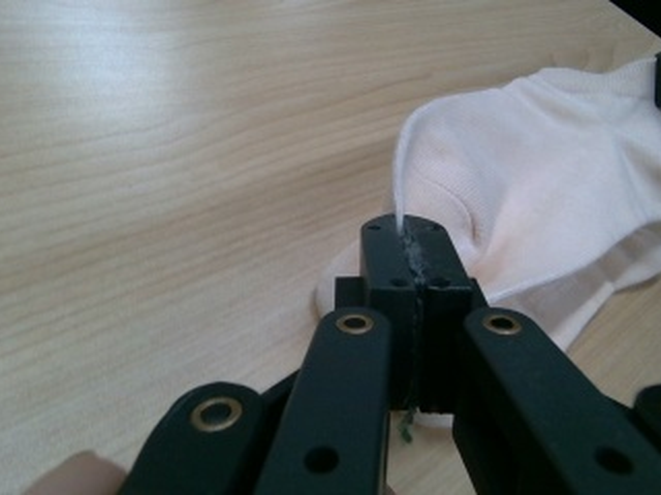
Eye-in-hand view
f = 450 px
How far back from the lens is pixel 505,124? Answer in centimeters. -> 16 cm.
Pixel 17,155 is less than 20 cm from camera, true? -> Yep.
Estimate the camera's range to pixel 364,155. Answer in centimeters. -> 21 cm.
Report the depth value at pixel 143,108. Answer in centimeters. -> 19 cm.
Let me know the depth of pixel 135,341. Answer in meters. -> 0.13 m.
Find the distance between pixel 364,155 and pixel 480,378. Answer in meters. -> 0.16 m.
